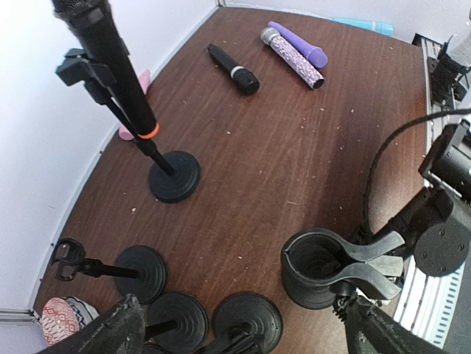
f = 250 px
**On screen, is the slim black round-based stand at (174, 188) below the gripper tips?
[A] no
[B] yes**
[A]

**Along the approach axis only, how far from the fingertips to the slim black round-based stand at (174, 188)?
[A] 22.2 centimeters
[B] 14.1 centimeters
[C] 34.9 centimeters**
[C]

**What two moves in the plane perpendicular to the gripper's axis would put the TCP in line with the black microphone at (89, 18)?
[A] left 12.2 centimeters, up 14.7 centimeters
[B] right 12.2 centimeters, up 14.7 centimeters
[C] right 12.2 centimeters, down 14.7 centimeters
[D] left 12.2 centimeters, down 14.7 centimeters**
[A]

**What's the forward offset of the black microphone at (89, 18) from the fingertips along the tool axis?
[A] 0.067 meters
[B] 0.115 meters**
[B]

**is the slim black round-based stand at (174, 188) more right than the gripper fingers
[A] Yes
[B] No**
[B]

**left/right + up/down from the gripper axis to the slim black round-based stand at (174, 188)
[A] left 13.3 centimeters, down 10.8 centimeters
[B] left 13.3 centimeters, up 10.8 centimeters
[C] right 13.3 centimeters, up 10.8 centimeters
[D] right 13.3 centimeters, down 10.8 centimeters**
[A]

